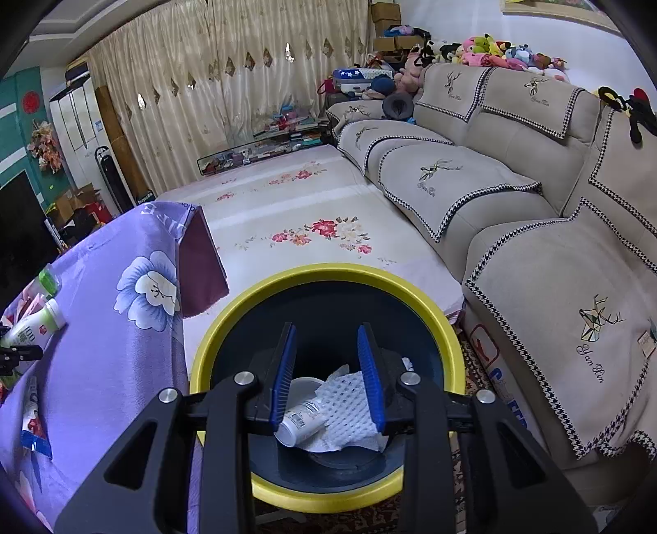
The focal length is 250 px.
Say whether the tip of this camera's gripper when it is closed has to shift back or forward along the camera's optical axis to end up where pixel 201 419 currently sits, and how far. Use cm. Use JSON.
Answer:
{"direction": "back", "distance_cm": 6.7}

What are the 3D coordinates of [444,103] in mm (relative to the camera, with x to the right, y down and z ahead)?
(772, -1084, 1257)

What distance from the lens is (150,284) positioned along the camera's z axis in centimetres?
23.2

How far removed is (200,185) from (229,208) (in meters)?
0.810

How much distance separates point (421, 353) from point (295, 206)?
123.0 cm

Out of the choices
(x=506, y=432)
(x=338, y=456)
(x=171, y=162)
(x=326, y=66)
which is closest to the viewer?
(x=506, y=432)

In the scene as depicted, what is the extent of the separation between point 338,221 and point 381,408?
1.153 m

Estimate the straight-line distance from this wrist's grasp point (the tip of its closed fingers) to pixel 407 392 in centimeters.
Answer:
6.3

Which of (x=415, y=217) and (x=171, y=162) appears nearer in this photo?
(x=415, y=217)

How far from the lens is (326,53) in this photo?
185.7cm

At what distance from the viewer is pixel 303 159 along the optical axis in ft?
6.309

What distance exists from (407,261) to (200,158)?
2.416 meters

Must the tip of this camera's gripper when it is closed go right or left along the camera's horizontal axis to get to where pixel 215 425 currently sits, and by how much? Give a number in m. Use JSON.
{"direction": "left", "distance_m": 0.033}

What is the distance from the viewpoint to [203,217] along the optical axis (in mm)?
446

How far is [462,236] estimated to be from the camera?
704 millimetres

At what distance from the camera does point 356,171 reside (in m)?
1.591

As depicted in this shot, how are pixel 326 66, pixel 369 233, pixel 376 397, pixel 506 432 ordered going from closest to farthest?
1. pixel 506 432
2. pixel 376 397
3. pixel 369 233
4. pixel 326 66

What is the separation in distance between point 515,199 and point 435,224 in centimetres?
32.8

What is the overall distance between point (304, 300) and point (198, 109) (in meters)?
2.729

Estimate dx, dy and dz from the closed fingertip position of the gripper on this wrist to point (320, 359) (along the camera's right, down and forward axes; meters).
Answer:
(-0.010, 0.086, 0.201)

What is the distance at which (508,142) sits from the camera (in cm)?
86.4

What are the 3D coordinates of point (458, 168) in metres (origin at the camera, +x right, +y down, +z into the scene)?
(0.511, -0.392, 0.830)

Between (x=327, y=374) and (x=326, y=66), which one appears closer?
(x=327, y=374)

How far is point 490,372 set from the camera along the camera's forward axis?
2.141 feet

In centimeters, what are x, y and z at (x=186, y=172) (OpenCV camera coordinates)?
(-152.7, -105.6, 230.5)

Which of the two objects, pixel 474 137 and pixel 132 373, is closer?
pixel 132 373

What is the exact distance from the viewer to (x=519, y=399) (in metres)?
0.500
